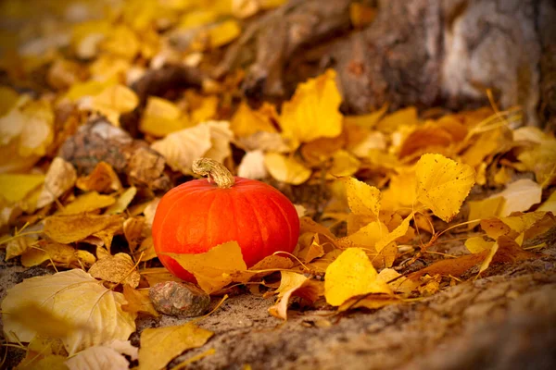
From where the camera stands, is the dry brown leaf at (78, 226) or the yellow leaf at (213, 265) closer?
the yellow leaf
Looking at this photo, what's the depth of the orange pumpkin at (222, 217) (centimetres)?
roughly 68.8 centimetres
Could you estimate how far the small stone at (179, 299) is from the camera (centimetres)?
roughly 65.4 centimetres
